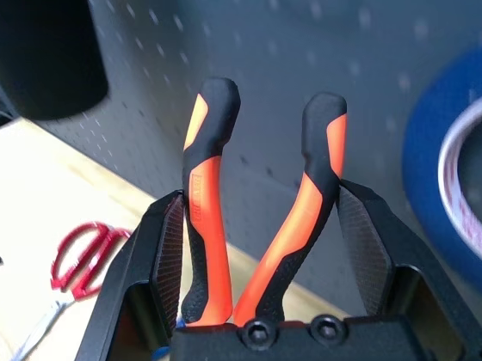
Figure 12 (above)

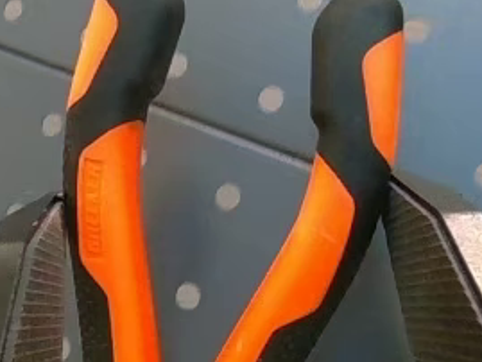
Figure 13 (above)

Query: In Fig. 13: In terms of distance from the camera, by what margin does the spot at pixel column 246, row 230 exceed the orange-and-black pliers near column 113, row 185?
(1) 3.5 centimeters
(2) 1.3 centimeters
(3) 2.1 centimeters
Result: (1) 3.5 centimeters
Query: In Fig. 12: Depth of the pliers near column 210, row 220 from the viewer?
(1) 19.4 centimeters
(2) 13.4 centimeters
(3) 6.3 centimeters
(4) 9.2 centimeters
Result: (2) 13.4 centimeters
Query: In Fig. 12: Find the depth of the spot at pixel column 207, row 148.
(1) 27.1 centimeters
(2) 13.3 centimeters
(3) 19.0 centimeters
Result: (2) 13.3 centimeters
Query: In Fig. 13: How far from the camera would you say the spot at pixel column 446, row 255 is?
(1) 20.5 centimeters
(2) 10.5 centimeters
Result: (2) 10.5 centimeters
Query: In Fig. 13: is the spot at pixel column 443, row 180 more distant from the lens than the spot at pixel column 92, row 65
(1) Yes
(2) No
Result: (1) Yes
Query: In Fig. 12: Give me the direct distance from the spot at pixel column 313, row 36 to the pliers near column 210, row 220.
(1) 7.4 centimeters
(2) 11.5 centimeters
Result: (2) 11.5 centimeters
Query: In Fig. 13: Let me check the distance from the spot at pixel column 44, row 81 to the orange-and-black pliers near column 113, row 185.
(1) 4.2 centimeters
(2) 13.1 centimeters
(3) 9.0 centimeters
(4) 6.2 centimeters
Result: (4) 6.2 centimeters
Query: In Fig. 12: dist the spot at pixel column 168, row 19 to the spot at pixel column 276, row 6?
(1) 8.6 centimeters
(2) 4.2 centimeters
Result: (1) 8.6 centimeters
